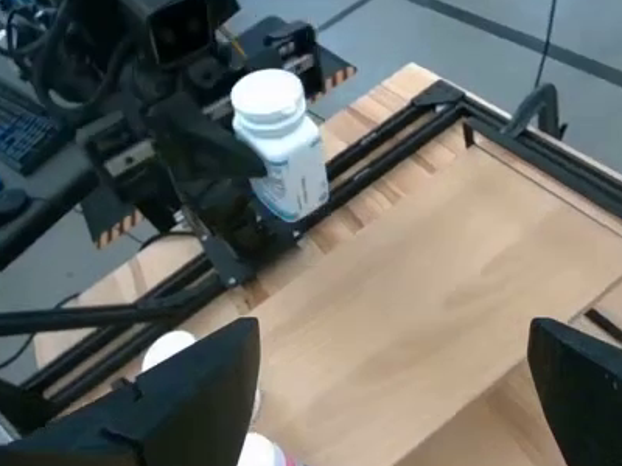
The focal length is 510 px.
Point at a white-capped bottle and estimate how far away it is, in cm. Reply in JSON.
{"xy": [274, 128], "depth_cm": 27.8}
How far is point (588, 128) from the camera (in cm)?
173.7
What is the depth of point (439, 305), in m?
0.42
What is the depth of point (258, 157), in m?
0.30
